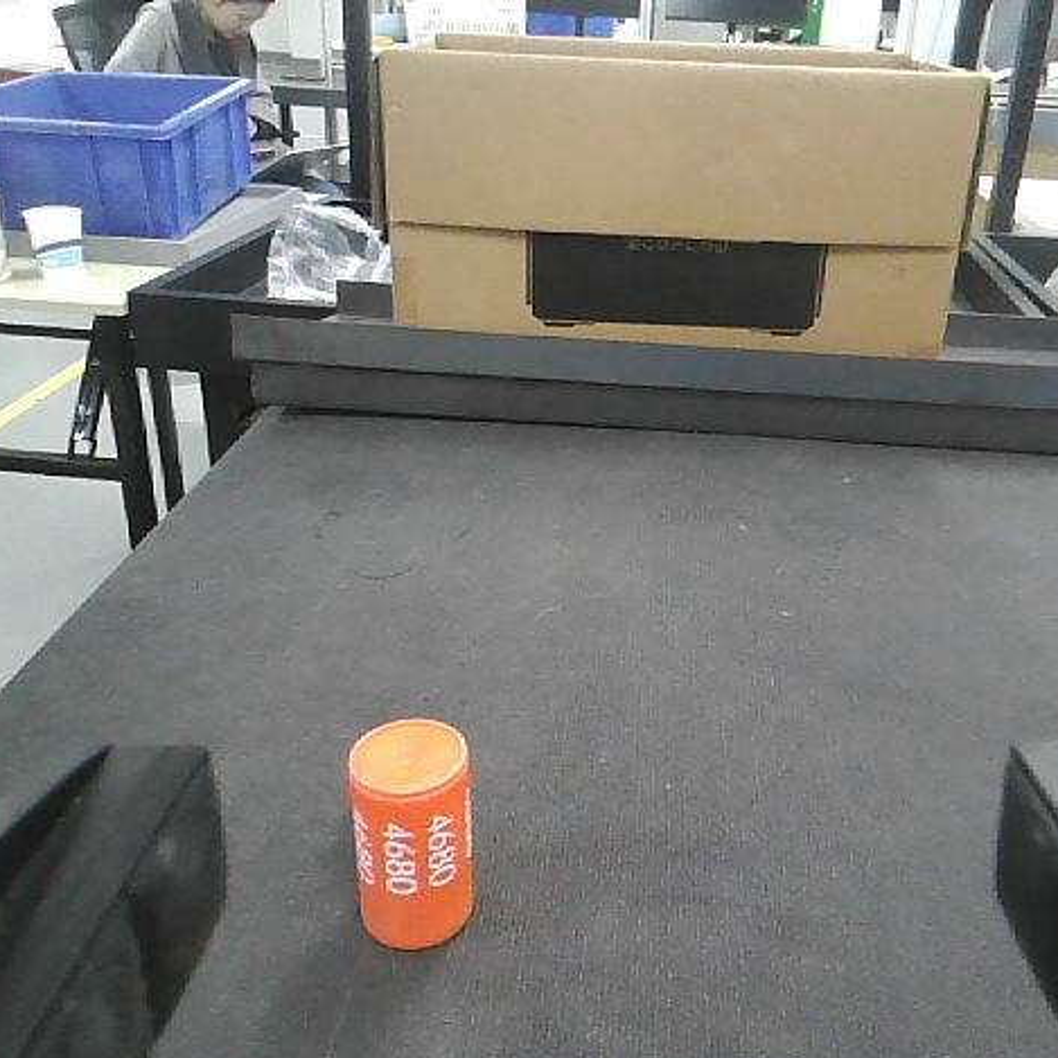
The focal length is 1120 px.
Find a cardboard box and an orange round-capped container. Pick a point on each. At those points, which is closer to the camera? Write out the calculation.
Cardboard box: at (592, 190), depth ≈ 89.3 cm
Orange round-capped container: at (411, 761), depth ≈ 43.5 cm
Compare the depths: 43.5 < 89.3
Answer: orange round-capped container
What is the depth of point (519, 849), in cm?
50.4
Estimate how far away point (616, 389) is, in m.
0.943
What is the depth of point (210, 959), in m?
0.445
